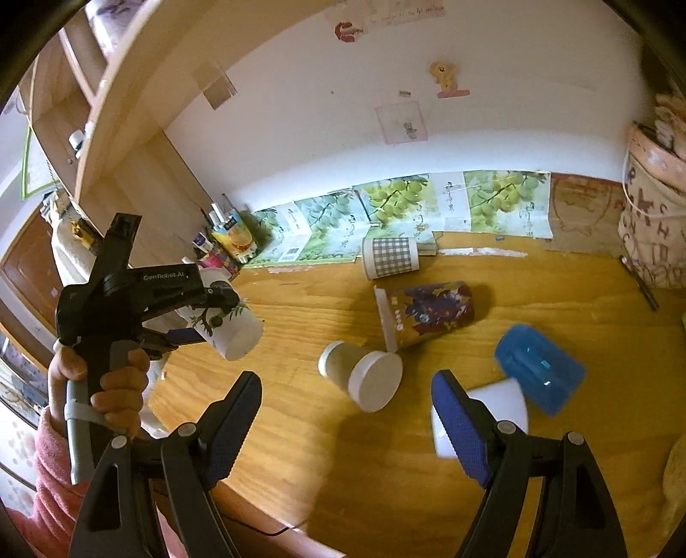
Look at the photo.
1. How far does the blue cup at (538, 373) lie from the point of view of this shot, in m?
Estimated at 0.193 meters.
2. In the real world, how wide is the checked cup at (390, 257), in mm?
About 55 millimeters across.
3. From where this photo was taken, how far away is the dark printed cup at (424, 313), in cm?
The depth is 28.1 centimeters.
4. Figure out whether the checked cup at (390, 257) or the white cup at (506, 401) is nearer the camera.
That would be the white cup.
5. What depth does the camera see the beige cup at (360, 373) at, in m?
It's about 0.259 meters away.
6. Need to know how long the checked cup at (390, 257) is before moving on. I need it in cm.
around 8.2 centimeters
